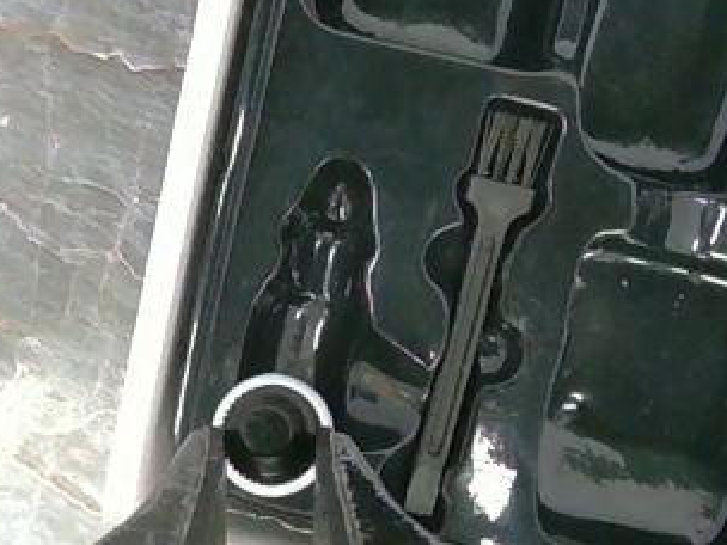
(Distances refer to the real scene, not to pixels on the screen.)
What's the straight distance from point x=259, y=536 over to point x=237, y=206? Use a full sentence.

The actual distance between point x=259, y=536 and point x=237, y=206 is close to 64 mm.

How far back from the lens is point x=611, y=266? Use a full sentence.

In camera coordinates, point x=611, y=266 has a depth of 199 mm.

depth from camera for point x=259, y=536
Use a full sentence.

From the lens, point x=259, y=536 is about 180 mm away.

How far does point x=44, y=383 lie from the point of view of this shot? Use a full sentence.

The camera is separated from point x=44, y=383 by 237 mm.

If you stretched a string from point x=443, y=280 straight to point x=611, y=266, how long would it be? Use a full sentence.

Measured in 3D, the distance from point x=443, y=280 to point x=611, y=266 is 39 mm.

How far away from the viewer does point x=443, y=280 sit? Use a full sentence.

The z-distance from the camera to point x=443, y=280 is 183 mm.

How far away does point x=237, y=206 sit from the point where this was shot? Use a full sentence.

As far as I can tell, point x=237, y=206 is 178 mm from the camera.

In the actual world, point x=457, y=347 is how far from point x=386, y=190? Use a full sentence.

The actual distance between point x=457, y=347 and point x=386, y=190 is close to 34 mm.

